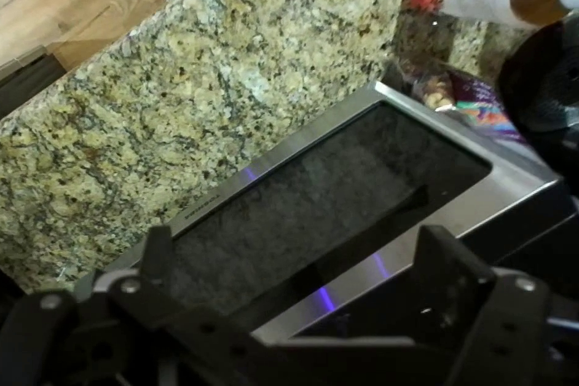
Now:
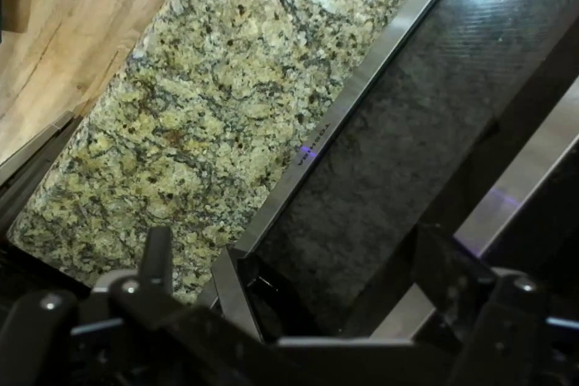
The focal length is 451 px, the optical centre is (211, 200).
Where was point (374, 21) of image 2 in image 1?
[292, 120]
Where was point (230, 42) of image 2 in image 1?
[164, 94]
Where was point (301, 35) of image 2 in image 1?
[227, 109]
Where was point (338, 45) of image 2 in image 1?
[256, 128]
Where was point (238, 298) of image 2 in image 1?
hidden
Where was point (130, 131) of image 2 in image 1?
[53, 136]
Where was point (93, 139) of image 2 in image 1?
[18, 132]
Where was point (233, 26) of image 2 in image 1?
[170, 82]
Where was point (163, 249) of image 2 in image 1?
on the gripper
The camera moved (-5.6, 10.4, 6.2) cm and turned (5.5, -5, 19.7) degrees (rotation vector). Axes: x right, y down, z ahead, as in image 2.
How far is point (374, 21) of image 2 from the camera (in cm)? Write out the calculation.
Match in image 1: (292, 120)
Lens distortion: small
Corrected for the turn = (292, 120) rotated by (-5.5, 5, -19.7) degrees = (306, 133)
Shift in y = 133 - 21 = 112 px
Pixels from centre = 133 - 200 = -67 px
Depth = (focal length × move down - pixels from centre × move ahead) / shift = (451 × 10.4 - (-67) × 6.2) / 112 = (4690.4 - (-415.4)) / 112 = 5105.8 / 112 = 45.6 cm
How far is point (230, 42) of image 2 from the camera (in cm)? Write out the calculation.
Match in image 1: (164, 94)
Lens distortion: small
Corrected for the turn = (164, 94) rotated by (-5.5, 5, -19.7) degrees = (178, 153)
Shift in y = 153 - 42 = 111 px
Pixels from centre = 153 - 200 = -47 px
Depth = (focal length × move down - pixels from centre × move ahead) / shift = (451 × 10.4 - (-47) × 6.2) / 111 = (4690.4 - (-291.4)) / 111 = 4981.8 / 111 = 44.9 cm
